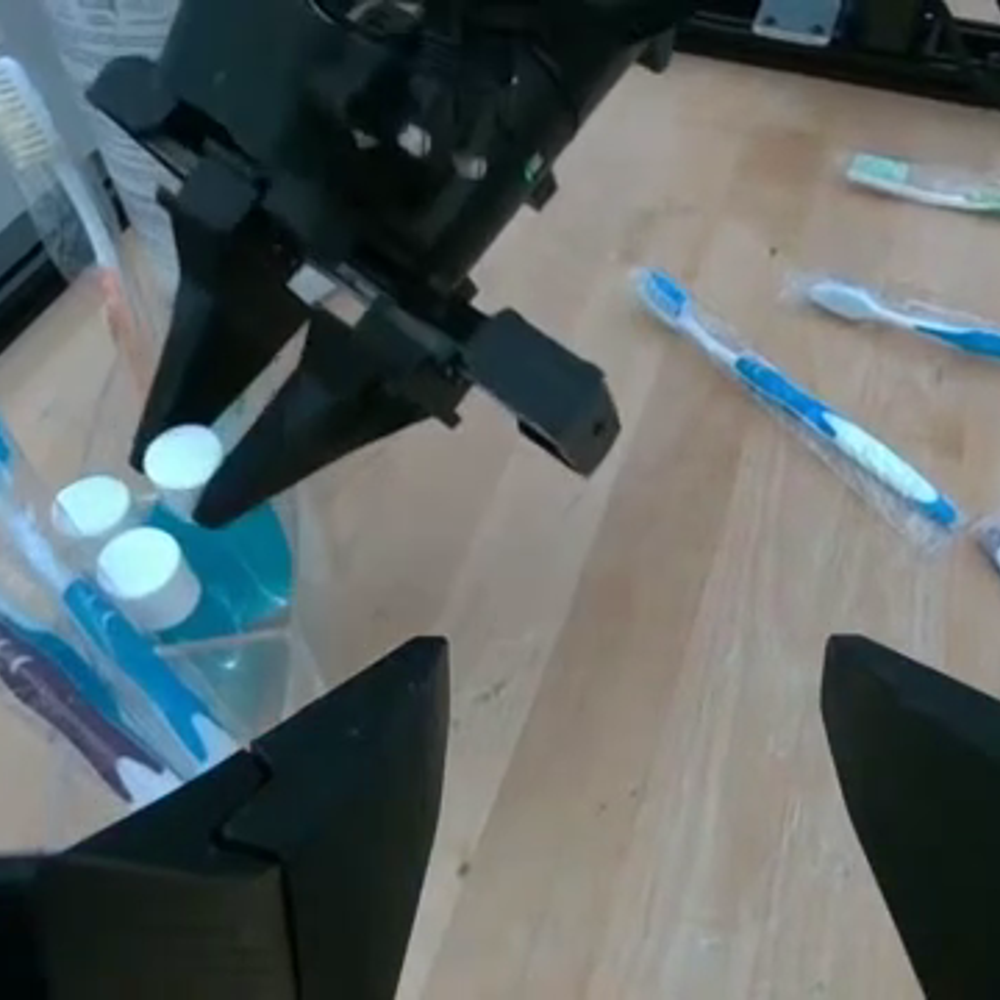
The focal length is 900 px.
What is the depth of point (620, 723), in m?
0.319
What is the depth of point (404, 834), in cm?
8.7
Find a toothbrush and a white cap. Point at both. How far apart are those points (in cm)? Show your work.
Toothbrush: pixel (668, 301), depth ≈ 44.0 cm
White cap: pixel (148, 581), depth ≈ 23.8 cm
Offset across the image ≈ 20.4 cm
Depth offset = 44.0 - 23.8 = 20.2 cm
Straight-line distance = √(offset across the image² + depth offset²) = √(20.4² + 20.2²) = 28.7 cm
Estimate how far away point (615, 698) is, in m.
0.325
